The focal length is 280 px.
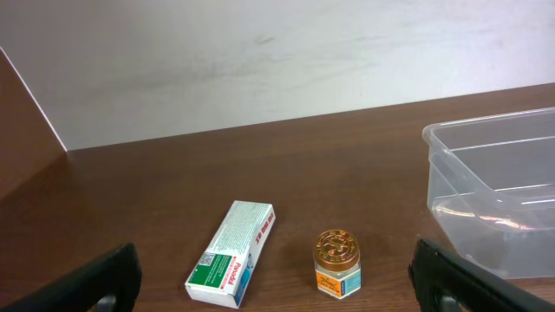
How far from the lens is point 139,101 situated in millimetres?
613

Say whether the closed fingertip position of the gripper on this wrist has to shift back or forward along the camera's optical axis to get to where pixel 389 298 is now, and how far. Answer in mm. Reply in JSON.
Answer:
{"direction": "forward", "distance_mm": 149}

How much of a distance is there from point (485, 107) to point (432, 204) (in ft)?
1.12

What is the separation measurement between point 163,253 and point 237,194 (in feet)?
0.41

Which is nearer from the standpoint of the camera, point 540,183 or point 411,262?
point 411,262

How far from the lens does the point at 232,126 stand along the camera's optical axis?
637 mm

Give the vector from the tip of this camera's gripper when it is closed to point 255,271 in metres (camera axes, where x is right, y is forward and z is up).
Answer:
(-0.024, 0.197, -0.086)

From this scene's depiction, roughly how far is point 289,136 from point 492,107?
1.257 ft

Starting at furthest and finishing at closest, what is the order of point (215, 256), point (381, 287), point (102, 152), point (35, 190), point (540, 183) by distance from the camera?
point (102, 152) → point (35, 190) → point (540, 183) → point (215, 256) → point (381, 287)

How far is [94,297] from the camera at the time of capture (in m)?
0.07

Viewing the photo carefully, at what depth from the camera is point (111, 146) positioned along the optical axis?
25.90 inches

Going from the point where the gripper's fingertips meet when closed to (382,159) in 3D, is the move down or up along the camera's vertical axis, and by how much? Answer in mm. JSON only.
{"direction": "up", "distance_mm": 29}

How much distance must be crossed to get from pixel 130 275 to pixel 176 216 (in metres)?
0.32

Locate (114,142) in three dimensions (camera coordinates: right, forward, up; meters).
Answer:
(-0.392, 0.665, 0.034)

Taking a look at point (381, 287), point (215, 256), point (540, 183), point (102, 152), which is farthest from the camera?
point (102, 152)

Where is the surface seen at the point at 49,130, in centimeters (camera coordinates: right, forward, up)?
(-53.1, 64.5, 6.1)

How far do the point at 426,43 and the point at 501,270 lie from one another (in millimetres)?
451

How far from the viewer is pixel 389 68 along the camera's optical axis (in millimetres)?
570

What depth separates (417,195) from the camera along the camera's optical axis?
35.2 cm

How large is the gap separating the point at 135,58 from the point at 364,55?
46.2 cm

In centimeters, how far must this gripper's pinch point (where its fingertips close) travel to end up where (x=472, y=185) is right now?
19.6

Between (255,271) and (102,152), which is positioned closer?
(255,271)

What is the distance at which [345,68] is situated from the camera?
57.1cm

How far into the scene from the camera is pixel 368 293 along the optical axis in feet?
0.83

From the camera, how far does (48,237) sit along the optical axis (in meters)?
0.40

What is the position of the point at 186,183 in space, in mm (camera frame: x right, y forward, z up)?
(-153, 462, -44)

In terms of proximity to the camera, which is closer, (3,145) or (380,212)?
(380,212)
